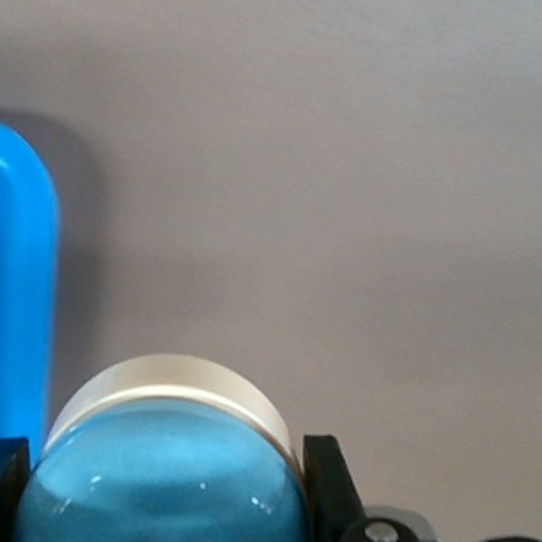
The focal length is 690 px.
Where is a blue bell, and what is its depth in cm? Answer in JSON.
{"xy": [163, 496], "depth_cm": 12.3}
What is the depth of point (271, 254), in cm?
30.4
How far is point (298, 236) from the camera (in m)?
0.302
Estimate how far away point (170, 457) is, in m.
0.126
